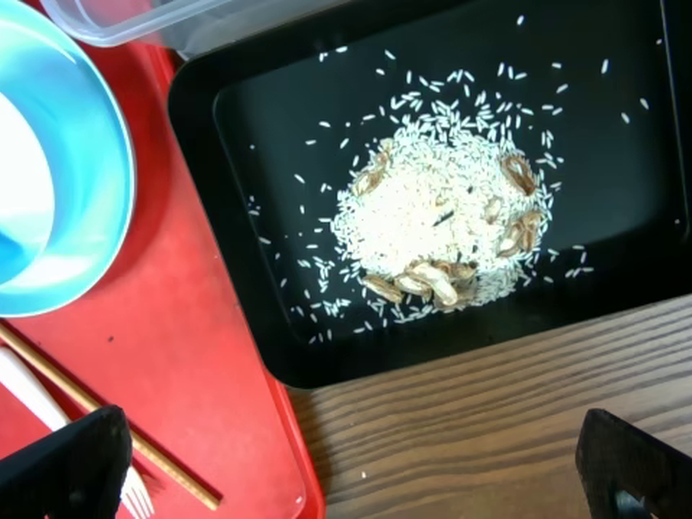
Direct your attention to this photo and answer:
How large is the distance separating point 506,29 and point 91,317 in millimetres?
306

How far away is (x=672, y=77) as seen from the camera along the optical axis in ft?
0.81

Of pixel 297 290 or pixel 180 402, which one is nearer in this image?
pixel 297 290

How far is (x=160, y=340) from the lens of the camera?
1.017 feet

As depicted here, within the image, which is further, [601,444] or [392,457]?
[392,457]

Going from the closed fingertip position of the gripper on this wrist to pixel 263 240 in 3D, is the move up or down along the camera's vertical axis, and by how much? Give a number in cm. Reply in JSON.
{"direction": "up", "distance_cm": 4.7}

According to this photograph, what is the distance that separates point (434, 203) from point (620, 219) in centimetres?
11.1

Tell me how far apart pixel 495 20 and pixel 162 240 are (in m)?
0.23

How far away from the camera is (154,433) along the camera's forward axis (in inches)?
12.97

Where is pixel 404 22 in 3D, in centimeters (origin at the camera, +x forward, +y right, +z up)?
(24.7, 3.1, 12.6)

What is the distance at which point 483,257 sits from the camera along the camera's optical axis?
0.913 ft

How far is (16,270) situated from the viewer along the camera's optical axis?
27.2 centimetres

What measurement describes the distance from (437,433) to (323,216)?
0.550 feet

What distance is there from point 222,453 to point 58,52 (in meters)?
0.27

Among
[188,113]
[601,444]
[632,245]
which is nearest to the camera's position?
[601,444]

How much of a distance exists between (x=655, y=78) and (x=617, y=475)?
0.25 metres

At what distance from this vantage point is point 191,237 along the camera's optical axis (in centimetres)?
29.0

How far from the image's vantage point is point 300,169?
10.78 inches

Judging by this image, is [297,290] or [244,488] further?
[244,488]

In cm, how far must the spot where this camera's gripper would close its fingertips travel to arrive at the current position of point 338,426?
24.2

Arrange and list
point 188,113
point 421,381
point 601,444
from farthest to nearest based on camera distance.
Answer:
point 421,381, point 188,113, point 601,444

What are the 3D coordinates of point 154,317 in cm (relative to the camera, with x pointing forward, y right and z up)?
(30.6, -12.4, -3.8)

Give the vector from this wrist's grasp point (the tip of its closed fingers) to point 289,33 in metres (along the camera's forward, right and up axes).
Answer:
(0.132, -0.029, 0.144)

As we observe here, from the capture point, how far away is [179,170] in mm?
280

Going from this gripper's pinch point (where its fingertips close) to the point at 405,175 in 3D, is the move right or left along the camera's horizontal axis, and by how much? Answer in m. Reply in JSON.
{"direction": "right", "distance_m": 0.033}

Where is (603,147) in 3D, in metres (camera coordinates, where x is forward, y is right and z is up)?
(0.259, 0.145, 0.063)

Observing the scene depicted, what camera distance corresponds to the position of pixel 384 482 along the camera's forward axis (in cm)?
33.3
